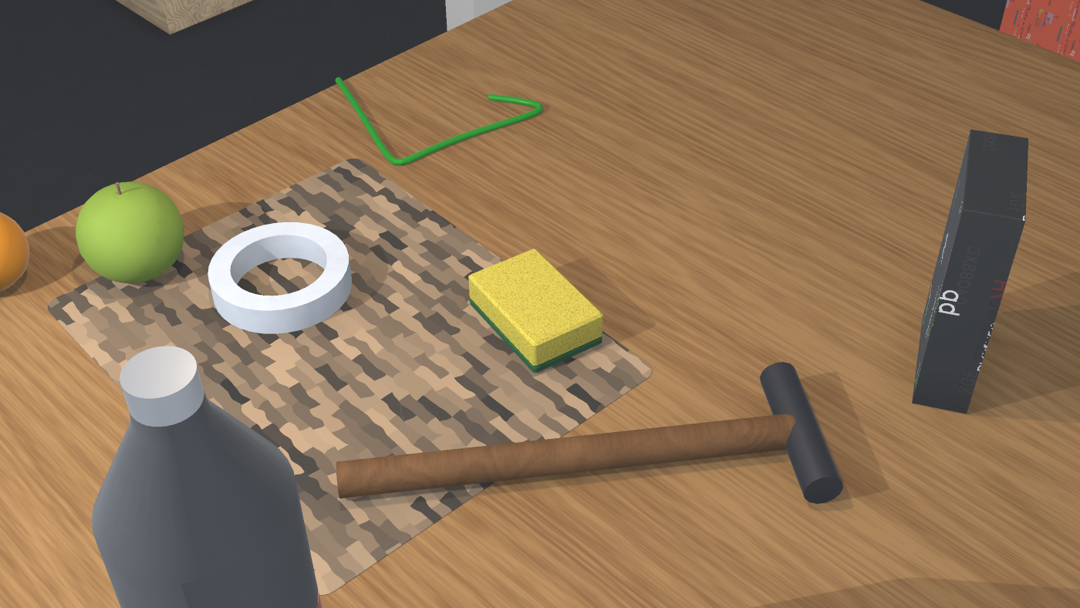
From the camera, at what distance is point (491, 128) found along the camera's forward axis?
3.900 feet

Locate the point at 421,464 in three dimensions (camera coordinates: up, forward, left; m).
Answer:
(-0.107, 0.846, 0.079)

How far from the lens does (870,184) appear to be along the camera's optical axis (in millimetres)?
1123

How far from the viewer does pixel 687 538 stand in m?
0.830

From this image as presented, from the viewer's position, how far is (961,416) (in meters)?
0.911

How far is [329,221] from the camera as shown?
42.88 inches

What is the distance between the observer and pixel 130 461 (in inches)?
20.37

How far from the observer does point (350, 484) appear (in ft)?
2.758

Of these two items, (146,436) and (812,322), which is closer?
(146,436)

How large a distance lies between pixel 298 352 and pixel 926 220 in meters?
0.538

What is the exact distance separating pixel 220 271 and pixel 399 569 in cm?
31.7

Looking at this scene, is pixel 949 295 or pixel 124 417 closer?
pixel 949 295

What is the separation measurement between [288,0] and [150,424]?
7.961ft

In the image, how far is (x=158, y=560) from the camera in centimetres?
52.2

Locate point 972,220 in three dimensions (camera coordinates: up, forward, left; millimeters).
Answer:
(53, 807, -275)

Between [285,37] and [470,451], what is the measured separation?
1988mm

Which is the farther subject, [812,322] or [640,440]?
[812,322]
